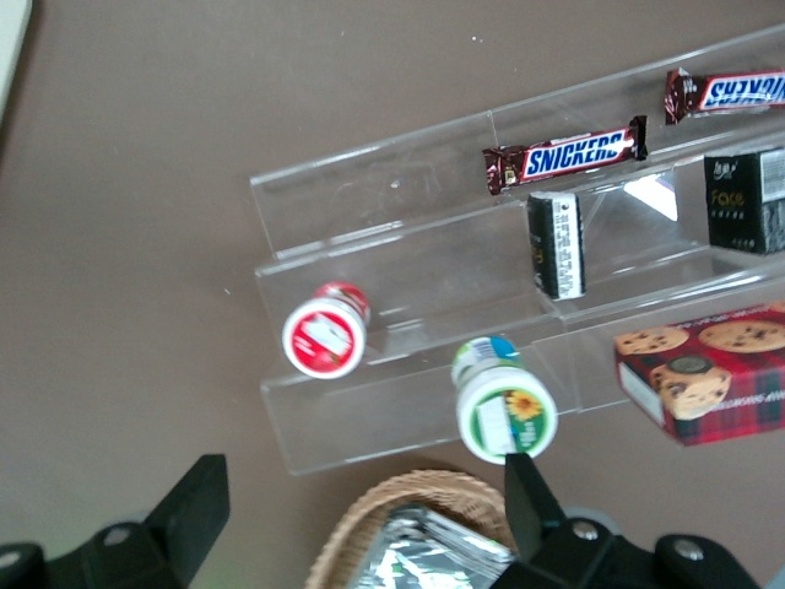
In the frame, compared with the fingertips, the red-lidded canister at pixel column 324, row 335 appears higher.
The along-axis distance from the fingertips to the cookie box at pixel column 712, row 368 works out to 11 cm.
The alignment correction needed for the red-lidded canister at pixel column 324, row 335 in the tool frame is 4 cm left and 0 cm up.
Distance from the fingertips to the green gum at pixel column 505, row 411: 13 cm.
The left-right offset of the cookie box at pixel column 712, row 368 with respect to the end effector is 19 cm right.
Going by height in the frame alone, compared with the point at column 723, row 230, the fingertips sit lower.
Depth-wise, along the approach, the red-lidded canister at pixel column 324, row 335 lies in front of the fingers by 17 cm.
